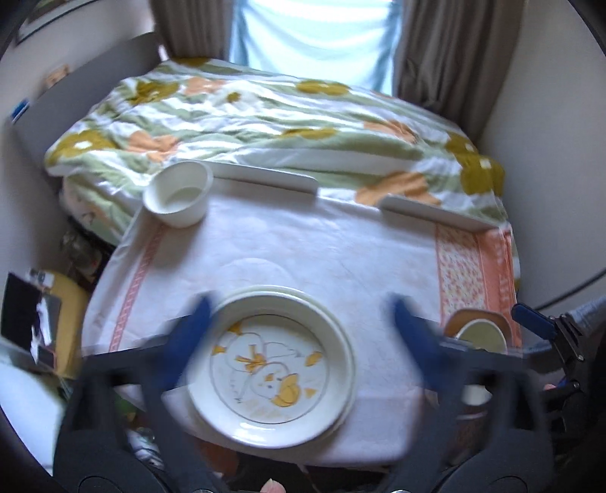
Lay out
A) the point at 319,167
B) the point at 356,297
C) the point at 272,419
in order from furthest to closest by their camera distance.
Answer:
the point at 319,167
the point at 356,297
the point at 272,419

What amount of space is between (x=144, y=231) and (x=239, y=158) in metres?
0.430

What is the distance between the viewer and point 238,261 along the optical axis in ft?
1.034

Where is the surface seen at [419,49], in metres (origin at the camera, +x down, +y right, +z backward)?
(-0.985, 0.629, -0.855)

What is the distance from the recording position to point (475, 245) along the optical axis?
0.361 metres

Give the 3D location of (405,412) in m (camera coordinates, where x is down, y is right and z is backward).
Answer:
(0.230, 0.130, -0.211)

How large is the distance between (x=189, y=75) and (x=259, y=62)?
47.7 cm

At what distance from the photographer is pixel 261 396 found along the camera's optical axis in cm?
20.4

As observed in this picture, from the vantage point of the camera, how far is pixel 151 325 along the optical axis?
248mm

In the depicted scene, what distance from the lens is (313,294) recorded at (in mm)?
298

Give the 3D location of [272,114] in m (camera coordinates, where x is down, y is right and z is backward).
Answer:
(-0.467, -0.123, -0.845)

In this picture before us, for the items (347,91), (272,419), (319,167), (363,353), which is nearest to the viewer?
(272,419)

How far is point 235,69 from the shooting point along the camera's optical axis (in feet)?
3.642

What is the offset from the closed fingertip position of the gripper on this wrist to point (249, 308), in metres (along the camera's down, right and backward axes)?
(0.051, -0.059, -0.117)

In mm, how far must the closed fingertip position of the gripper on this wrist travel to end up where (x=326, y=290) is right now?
180

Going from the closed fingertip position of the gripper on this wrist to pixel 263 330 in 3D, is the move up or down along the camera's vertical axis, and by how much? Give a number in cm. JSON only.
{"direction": "down", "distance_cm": 7.6}

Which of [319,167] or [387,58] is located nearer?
[319,167]

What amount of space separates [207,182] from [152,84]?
110.7 centimetres

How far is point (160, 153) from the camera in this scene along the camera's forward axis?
698 millimetres

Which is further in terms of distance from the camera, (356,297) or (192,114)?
(192,114)

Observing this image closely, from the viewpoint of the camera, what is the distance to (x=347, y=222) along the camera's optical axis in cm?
36.5

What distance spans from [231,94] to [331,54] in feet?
2.319

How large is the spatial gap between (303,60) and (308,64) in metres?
0.042

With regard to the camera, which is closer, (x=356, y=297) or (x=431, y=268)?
(x=356, y=297)

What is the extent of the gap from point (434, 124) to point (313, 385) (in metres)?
1.157

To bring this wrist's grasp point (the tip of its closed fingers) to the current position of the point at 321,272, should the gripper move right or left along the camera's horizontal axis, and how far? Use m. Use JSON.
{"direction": "right", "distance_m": 0.025}

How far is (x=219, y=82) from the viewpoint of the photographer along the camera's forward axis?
3.176ft
